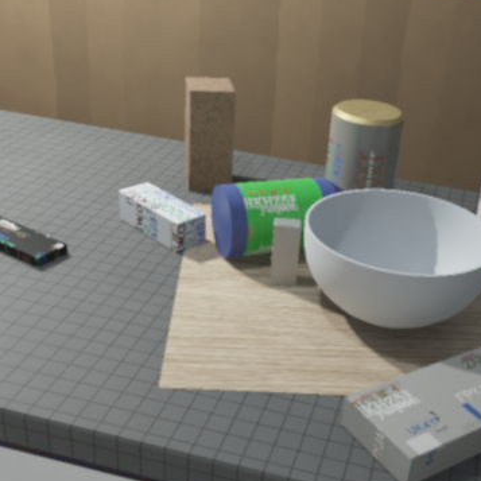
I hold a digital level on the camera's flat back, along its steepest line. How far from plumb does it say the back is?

Around 27 deg.

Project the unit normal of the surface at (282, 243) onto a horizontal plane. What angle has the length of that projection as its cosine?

Around 0 deg.

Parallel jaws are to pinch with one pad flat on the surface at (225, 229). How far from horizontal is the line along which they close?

Around 0 deg.

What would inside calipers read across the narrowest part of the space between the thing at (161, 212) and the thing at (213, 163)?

Around 6.6cm.

